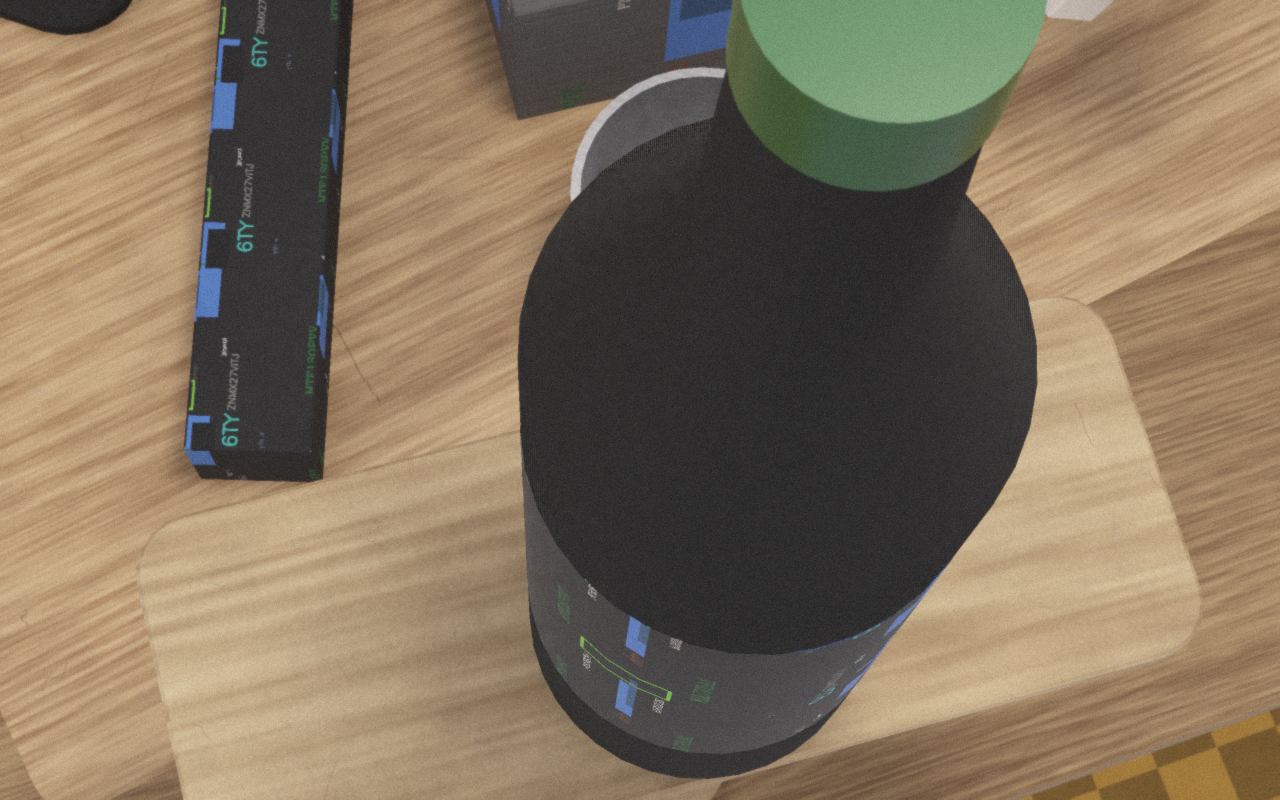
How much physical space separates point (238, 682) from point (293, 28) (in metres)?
0.33

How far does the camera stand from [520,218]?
2.583 feet

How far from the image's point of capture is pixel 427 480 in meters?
0.51

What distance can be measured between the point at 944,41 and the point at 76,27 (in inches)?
24.79

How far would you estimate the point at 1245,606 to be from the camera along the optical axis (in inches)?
29.79

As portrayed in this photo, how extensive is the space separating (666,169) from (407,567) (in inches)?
8.96

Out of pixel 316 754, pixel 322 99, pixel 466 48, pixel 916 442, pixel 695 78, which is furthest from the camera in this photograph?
pixel 466 48

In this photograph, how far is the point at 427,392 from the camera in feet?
2.52

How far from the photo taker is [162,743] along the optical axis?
0.73 metres

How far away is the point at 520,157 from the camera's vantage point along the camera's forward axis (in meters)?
0.79

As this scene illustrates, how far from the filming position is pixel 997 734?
2.431 ft

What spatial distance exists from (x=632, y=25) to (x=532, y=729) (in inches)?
12.65

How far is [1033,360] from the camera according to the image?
12.83 inches

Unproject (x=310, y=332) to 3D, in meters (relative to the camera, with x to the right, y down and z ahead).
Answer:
(-0.107, -0.022, 0.731)

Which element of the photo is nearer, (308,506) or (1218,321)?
(308,506)

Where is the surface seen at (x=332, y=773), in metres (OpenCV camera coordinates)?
(-0.067, 0.082, 0.491)

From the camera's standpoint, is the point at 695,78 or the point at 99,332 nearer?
the point at 695,78

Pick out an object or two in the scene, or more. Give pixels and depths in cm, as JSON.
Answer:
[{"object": "bottle", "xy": [773, 380], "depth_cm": 28.0}]
